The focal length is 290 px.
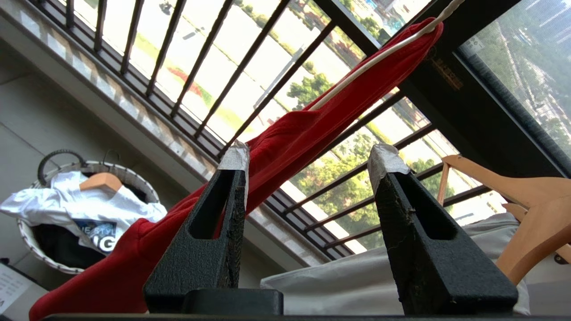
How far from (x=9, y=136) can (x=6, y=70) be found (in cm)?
34.3

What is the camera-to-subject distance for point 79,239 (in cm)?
87.0

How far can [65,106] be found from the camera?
1.347 meters

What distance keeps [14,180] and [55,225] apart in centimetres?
47.5

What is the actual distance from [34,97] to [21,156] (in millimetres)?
299

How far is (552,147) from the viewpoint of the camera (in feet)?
2.512

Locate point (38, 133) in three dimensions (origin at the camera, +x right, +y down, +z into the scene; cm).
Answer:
(-109.4, -12.9, 124.5)

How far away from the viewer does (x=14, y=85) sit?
1.280 metres

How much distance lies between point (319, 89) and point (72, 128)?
1178mm

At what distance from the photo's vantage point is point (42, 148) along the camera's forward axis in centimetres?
123.0

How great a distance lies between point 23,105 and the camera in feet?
4.141

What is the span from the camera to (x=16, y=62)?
1324 mm

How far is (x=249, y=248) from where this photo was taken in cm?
138.3

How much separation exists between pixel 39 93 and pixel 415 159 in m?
1.641

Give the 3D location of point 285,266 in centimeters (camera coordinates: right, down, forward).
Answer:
(-0.6, 50.4, 139.8)

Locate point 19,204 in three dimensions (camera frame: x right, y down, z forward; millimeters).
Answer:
(-770, 119, 817)

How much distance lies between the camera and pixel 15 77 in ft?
4.237
